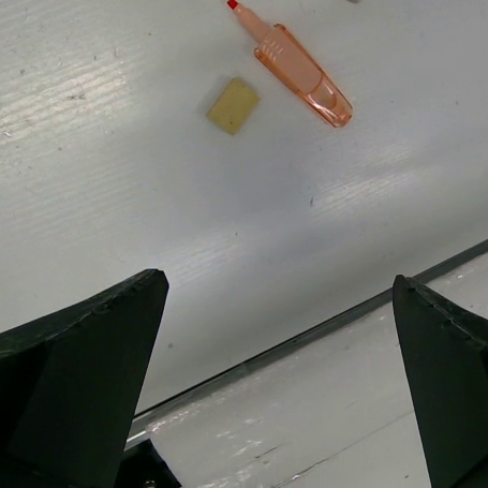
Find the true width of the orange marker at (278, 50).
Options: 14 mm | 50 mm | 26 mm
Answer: 26 mm
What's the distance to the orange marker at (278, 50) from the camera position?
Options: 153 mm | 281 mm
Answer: 281 mm
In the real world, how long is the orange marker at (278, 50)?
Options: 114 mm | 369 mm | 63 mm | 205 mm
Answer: 114 mm
